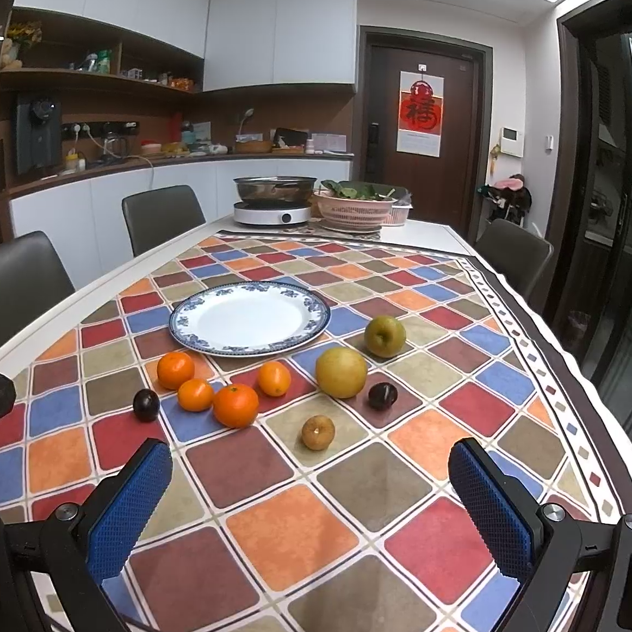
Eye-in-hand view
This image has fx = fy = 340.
The span of the small brown fruit from edge to edge is 2.8 cm.
The breadth of the green apple is about 4.9 cm.
Measured from the camera, the chequered cloth is 19.8 cm away.
Width-wise, the large yellow pear comes in at 4.9 cm.
From the camera's viewpoint, the farther of the small brown fruit and the white plate is the white plate.
Of the white cooker and the dark plum, the one sitting further away is the white cooker.
Along the camera's viewing axis, the metal pot is 88.5 cm out.
